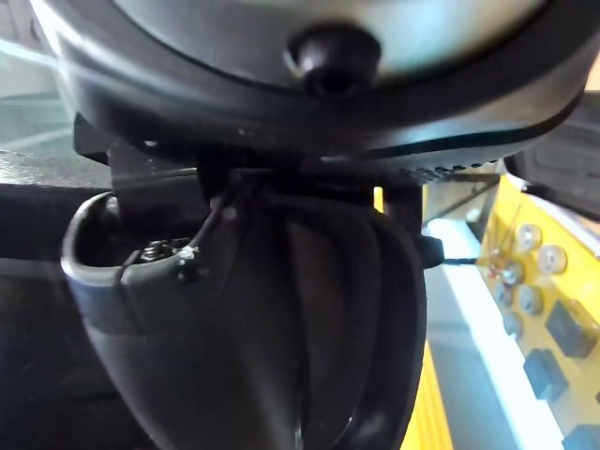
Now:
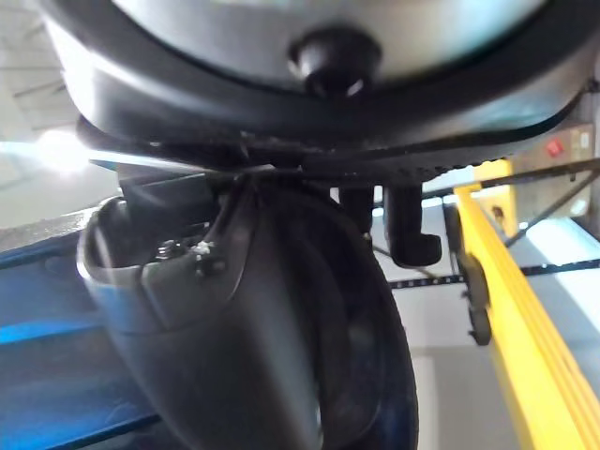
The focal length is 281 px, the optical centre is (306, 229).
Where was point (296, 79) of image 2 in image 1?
moved
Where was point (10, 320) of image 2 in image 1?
out of view
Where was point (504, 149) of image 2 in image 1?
on the gripper
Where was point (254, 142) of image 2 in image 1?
on the gripper
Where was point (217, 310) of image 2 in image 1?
moved
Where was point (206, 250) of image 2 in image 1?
moved
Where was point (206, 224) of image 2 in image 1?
moved
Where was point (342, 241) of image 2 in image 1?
moved
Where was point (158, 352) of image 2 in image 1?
moved
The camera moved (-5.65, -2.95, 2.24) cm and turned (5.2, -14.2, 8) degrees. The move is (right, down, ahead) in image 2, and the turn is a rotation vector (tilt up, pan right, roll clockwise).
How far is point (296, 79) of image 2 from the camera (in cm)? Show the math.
In image 1: it moved, so can't triangulate
Depth ≈ 5.0 cm
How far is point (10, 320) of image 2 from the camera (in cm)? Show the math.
In image 1: out of view, so can't triangulate
Depth ≈ 12.2 cm
